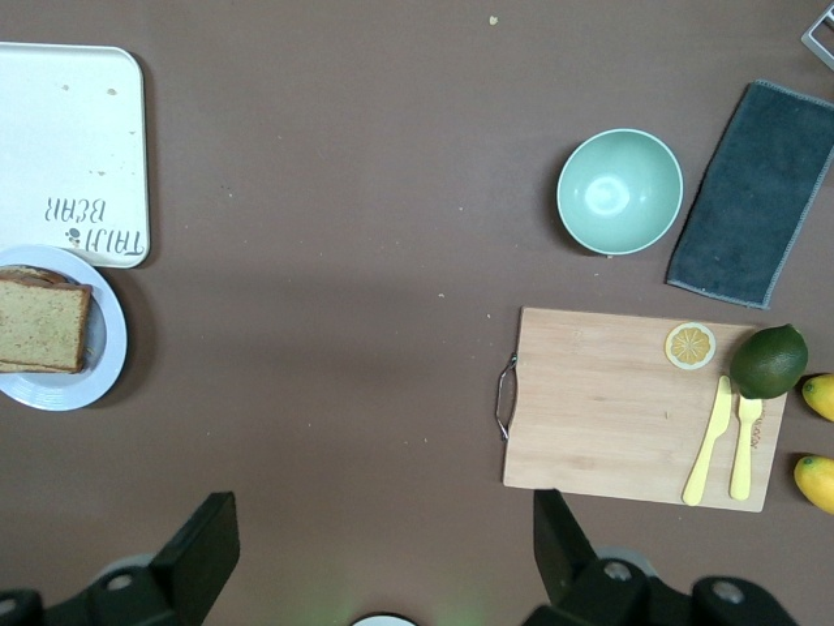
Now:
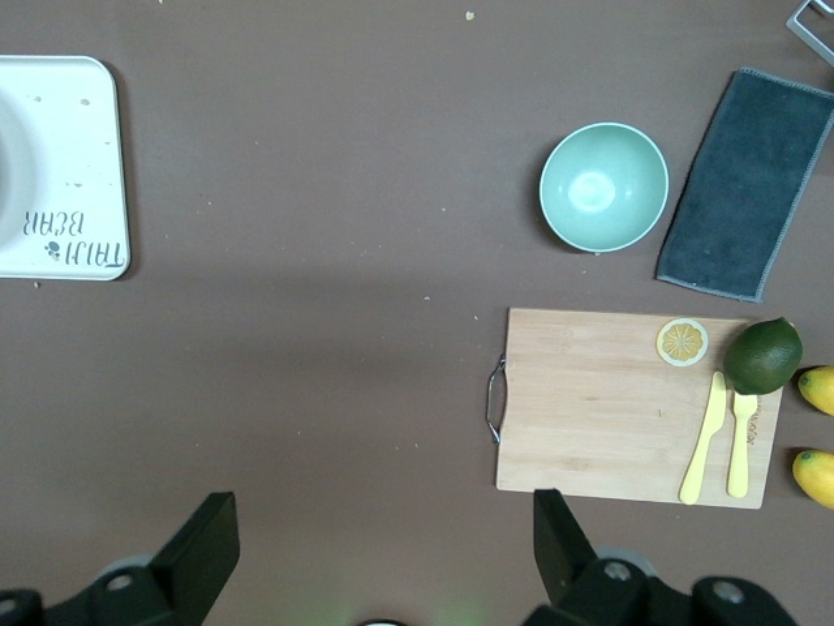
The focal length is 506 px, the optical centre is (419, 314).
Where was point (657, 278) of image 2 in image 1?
[667, 282]
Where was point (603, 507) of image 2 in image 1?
[608, 507]
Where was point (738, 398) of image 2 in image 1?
[743, 402]
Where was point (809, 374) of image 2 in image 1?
[814, 381]
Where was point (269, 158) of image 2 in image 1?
[291, 153]
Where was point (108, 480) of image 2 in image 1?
[118, 466]
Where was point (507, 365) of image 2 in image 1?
[518, 364]
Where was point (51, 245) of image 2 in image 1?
[72, 232]
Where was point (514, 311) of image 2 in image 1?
[526, 310]
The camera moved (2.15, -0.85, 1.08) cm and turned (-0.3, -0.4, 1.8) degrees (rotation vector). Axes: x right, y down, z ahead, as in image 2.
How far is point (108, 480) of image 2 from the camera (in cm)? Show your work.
Same point in image 1: (118, 466)
Lens distortion: small
Without the rotation = (118, 466) rotated by (0.3, 0.4, -1.8) degrees = (128, 472)
Parallax in x = 128 - 108 = 20 px
Pixels from centre = 128 - 419 = -291 px
Depth = (focal length * move right - pixels from centre * move ahead) / parallax = (506 * 2.15 - (-291) * 1.08) / 20 = (1087.9 - (-314.28)) / 20 = 1402.18 / 20 = 70.1 cm
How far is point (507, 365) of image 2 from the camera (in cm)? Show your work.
Same point in image 1: (518, 364)
Lens distortion: small
Without the rotation = (518, 364) rotated by (0.3, 0.4, -1.8) degrees = (523, 358)
Parallax in x = 523 - 507 = 16 px
Pixels from centre = 523 - 419 = 104 px
Depth = (focal length * move right - pixels from centre * move ahead) / parallax = (506 * 2.15 - 104 * 1.08) / 16 = (1087.9 - 112.32) / 16 = 975.58 / 16 = 61.0 cm
